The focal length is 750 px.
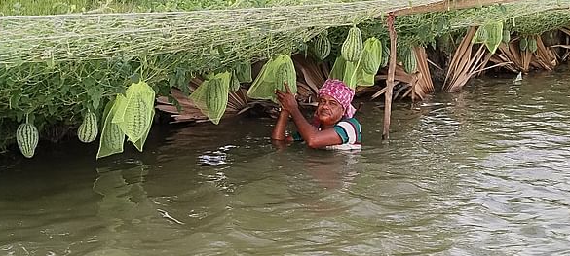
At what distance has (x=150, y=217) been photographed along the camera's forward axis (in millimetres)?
5557

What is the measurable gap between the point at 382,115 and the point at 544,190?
3.40 m

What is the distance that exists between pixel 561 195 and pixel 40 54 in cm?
433

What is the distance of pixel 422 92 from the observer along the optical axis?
10.9 metres

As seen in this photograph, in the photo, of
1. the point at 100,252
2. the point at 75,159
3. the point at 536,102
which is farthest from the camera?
the point at 536,102

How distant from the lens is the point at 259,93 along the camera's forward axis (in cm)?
757

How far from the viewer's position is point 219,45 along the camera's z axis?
6313 millimetres

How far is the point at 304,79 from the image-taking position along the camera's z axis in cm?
915

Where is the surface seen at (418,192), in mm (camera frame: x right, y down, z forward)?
(1131, 545, 6376)

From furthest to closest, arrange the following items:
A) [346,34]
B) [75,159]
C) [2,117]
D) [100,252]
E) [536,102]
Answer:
[536,102], [346,34], [75,159], [2,117], [100,252]

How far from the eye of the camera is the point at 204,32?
5.59m

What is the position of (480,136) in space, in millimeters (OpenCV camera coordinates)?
(2248, 100, 8622)

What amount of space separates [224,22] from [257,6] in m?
1.44

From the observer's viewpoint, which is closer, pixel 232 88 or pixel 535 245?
pixel 535 245

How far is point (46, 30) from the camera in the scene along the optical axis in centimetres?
468

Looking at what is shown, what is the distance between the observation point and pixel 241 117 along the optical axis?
913cm

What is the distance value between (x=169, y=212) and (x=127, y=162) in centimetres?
152

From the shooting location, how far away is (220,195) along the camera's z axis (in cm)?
614

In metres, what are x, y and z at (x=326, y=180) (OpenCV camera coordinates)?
(0.37, 0.47, 6.66)

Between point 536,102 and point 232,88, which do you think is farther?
point 536,102

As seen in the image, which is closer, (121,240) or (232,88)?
(121,240)

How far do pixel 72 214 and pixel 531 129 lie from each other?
5772mm

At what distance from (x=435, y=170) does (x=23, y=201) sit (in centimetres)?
366
